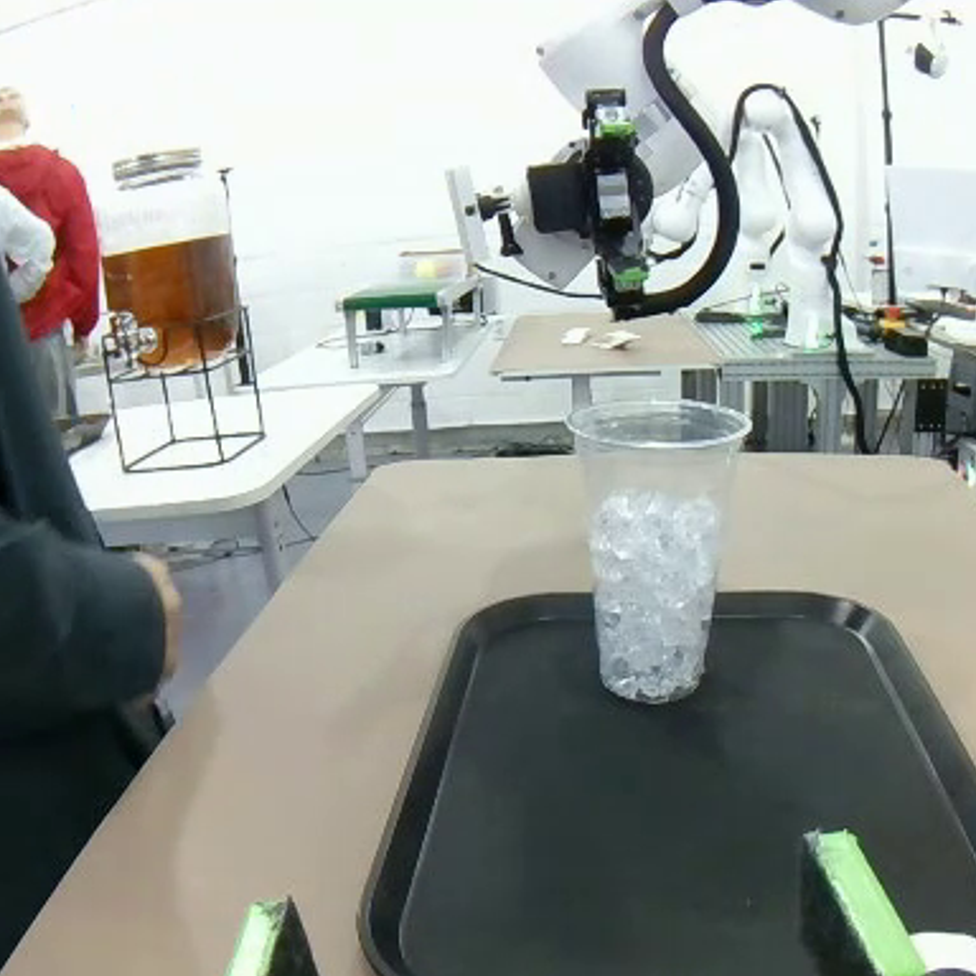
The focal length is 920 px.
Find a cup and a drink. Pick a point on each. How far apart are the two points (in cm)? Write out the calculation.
Cup: pixel (657, 565), depth: about 44.6 cm
Drink: pixel (169, 275), depth: about 94.3 cm
Difference across the image: about 58.3 cm
Depth difference = 94.3 - 44.6 = 49.7 cm
Distance = sqrt(difference across the image^2 + depth difference^2) = sqrt(58.3^2 + 49.7^2) = 76.6 cm
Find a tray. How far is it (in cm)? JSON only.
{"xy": [468, 822], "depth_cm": 41.0}
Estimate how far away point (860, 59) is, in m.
3.010
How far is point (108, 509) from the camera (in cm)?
91.6
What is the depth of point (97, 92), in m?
3.434
